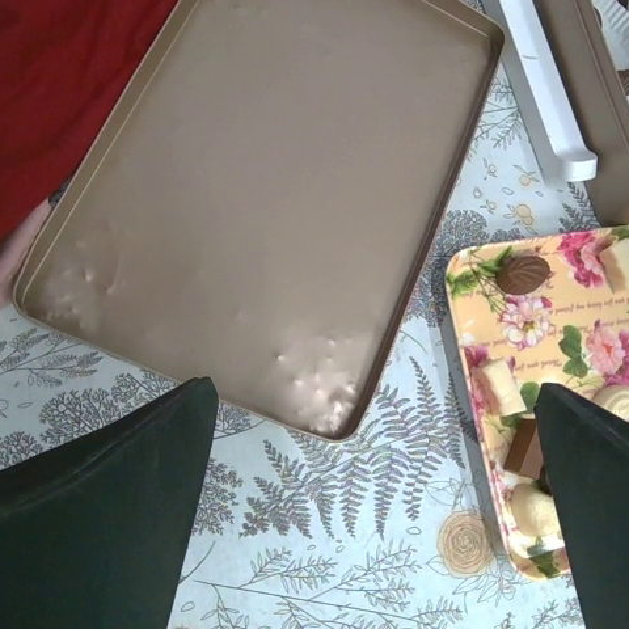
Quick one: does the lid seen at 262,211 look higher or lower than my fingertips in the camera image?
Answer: higher
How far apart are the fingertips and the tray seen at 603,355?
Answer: 28.9 cm
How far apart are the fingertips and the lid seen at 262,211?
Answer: 23.1 cm
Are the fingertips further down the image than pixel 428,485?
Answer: no
